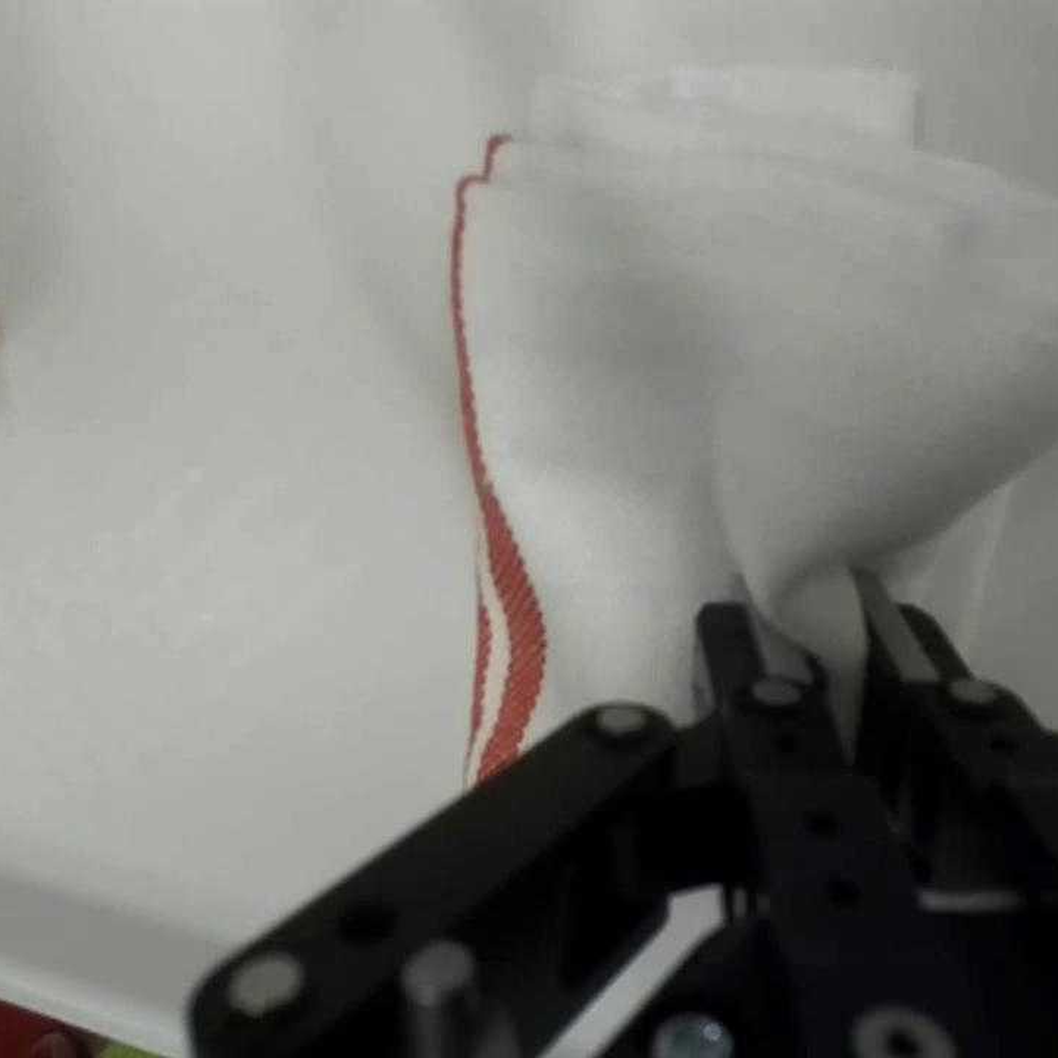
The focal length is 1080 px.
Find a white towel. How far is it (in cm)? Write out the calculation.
Position in the image: (798, 325)
Endpoints: (791, 71), (815, 651)
Size in pixels = sqrt((815 - 791)**2 + (651 - 71)**2) = 580 px
Physical size ~ 8.9 cm
Distance from the camera = focal length * physical size / size in pixels = 1080 * 8.9 / 580 = 16.6 cm
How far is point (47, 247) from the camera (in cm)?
22.2
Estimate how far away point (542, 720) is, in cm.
17.6
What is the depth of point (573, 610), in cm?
16.8
